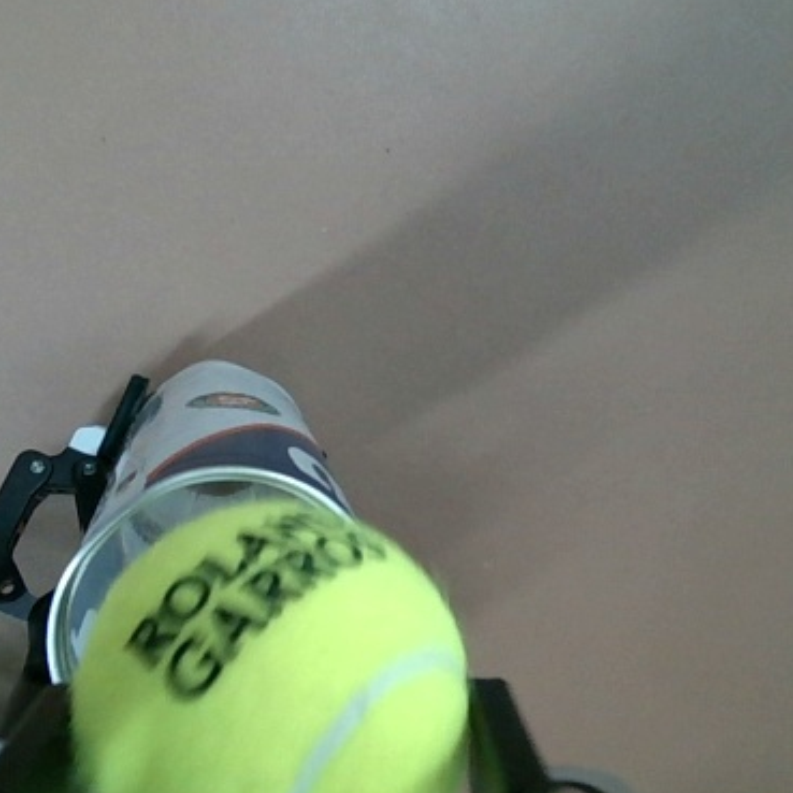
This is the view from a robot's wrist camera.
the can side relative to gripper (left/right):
left
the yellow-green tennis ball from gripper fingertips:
2 in
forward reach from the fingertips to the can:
3 in
